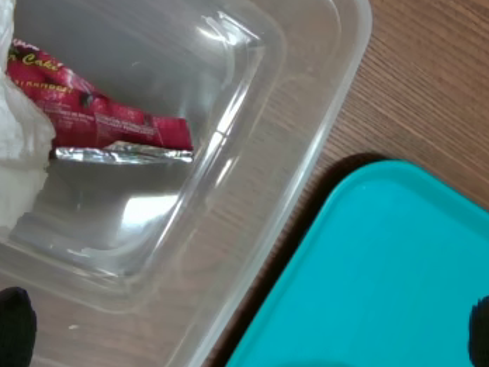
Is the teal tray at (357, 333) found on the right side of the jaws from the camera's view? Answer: Yes
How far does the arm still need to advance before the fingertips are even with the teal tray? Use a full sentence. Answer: Along the gripper's pointing direction, the teal tray lies ahead of the fingertips by 156 mm.
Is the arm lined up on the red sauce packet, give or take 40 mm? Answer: No
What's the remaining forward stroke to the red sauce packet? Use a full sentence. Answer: Counting only the direction the gripper points, the red sauce packet is ahead of the jaw tips by 129 mm.
